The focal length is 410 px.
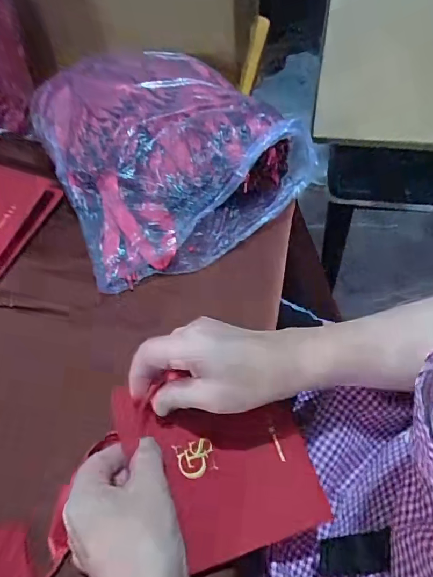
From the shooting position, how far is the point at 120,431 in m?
0.331

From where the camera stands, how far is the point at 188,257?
0.458 metres

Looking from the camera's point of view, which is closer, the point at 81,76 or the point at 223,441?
the point at 223,441

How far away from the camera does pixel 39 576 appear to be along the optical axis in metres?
0.294

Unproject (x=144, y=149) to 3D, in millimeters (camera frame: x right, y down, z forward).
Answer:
(-78, -151, 449)

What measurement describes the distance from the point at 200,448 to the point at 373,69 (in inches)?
21.46

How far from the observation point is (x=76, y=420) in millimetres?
641

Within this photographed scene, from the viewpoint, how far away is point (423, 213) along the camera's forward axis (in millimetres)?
639

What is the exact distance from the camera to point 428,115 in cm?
67.1

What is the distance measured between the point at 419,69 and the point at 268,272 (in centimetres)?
36.9

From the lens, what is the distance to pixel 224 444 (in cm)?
33.2

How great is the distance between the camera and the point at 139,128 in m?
0.454

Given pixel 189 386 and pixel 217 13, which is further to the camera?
pixel 217 13

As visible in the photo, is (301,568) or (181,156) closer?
(301,568)

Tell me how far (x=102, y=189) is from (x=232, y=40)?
604mm

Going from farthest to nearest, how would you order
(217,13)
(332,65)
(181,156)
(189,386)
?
(217,13), (332,65), (181,156), (189,386)

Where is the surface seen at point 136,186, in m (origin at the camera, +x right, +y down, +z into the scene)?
(-0.085, -0.109, 0.443)

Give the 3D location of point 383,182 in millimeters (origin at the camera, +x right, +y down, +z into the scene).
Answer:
(248, -157, 616)

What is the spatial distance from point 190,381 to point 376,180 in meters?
0.464

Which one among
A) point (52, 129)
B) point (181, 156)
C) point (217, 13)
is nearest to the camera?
point (181, 156)

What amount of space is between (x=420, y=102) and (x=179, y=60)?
38.1cm

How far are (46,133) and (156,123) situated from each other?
14.7 cm

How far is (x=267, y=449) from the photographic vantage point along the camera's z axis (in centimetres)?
33.1
